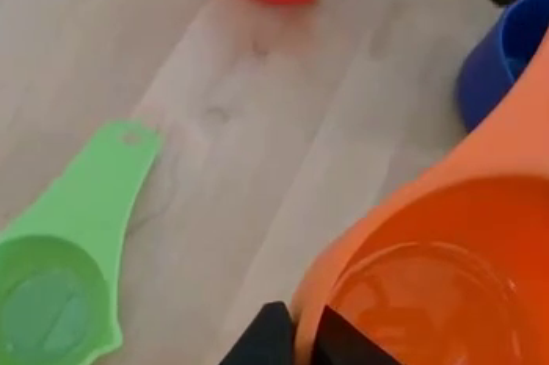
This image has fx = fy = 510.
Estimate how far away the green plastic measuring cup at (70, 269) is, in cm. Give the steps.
True size ≈ 5.9 cm
Edge pixels: (19, 217), (117, 317)
Apparent size = √((117 - 19)² + (317 - 217)²) = 140 px
Depth = focal length · true size / apparent size = 510 · 5.9 / 140 = 21.5 cm
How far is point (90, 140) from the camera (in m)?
0.236
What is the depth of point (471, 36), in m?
0.327
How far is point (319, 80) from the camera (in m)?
0.297
